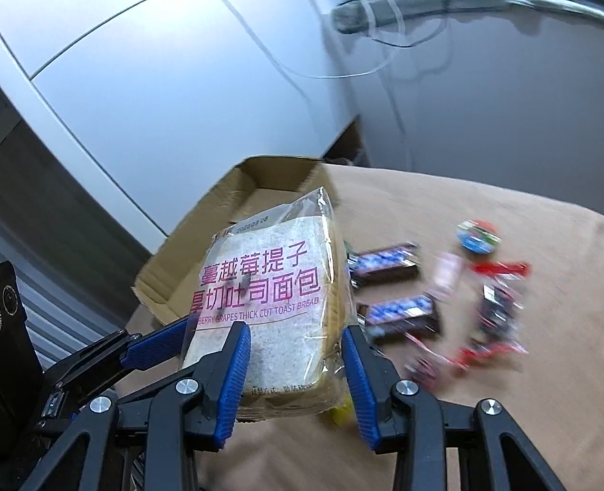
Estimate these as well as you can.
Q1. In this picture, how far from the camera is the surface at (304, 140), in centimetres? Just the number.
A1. 66.3

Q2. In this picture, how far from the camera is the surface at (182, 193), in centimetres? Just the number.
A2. 47.1

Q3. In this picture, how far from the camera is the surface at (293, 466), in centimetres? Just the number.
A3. 19.6

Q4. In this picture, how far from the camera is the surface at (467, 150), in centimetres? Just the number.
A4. 66.2

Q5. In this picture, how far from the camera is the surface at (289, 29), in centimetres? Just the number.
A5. 53.4

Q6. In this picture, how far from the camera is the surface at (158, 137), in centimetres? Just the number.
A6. 41.0

